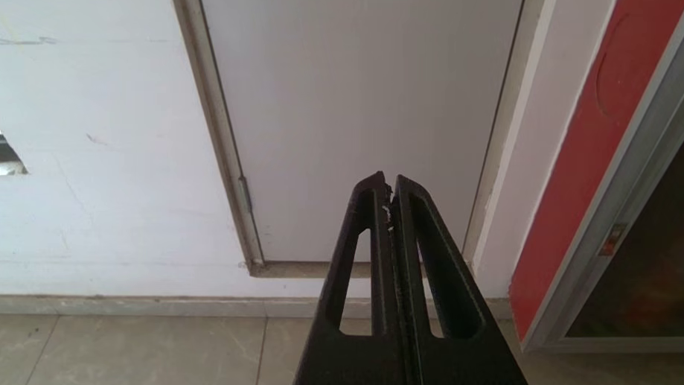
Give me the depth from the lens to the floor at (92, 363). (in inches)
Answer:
50in
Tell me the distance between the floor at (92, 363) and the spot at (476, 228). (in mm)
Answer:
1056mm
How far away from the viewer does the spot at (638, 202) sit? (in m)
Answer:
0.74m
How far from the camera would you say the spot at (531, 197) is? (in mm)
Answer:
993mm
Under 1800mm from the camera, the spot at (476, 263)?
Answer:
yes
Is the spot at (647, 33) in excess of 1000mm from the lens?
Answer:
no
